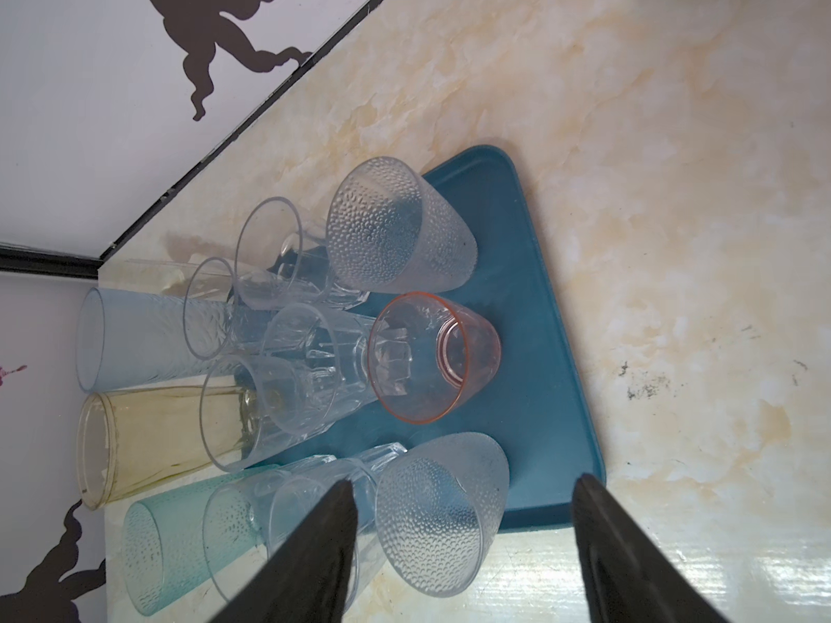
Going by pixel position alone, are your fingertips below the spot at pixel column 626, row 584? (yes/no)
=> No.
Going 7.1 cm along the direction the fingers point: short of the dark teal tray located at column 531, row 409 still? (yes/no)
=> Yes.
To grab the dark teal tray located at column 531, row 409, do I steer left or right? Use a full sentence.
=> To center on the dark teal tray located at column 531, row 409, the arm must translate right.
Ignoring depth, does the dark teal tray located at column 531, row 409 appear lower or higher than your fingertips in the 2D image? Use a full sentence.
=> The dark teal tray located at column 531, row 409 is higher in the 2D image.
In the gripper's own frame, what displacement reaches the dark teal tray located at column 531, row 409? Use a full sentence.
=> Using the gripper's own axes, the move from the fingertips to the dark teal tray located at column 531, row 409 is 4.7 cm right, 9.6 cm down and 13.7 cm forward.
